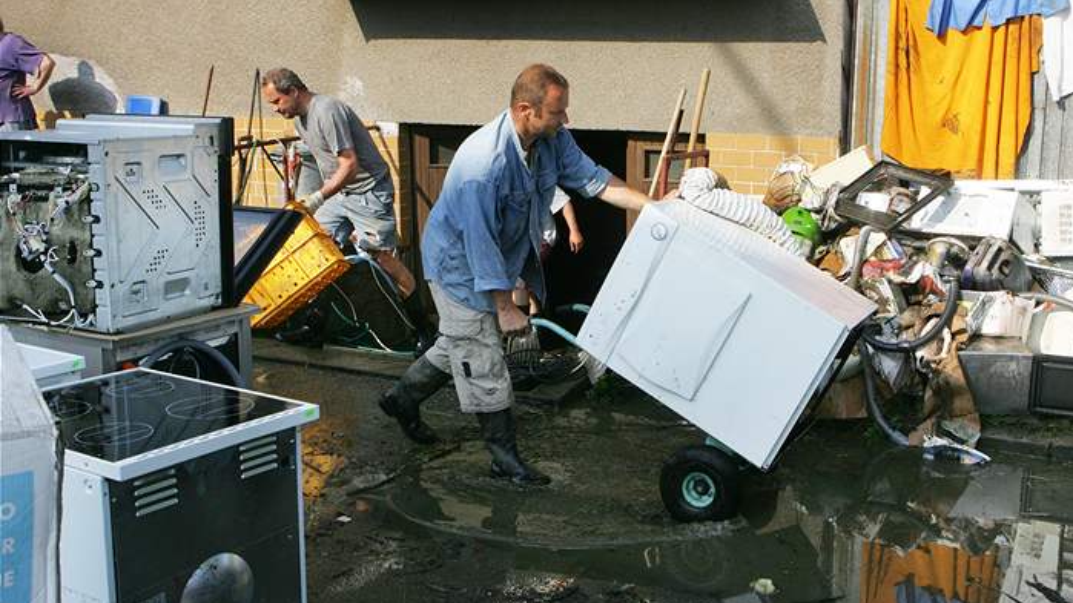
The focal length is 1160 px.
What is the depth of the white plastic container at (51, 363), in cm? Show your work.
Edge pixels: (19, 347), (84, 360)
Actual size ≈ 20.0 cm
Apparent size = √((84 - 19)² + (360 - 347)²) = 66 px
Depth = focal length · actual size / apparent size = 1160 · 20.0 / 66 = 351.5 cm
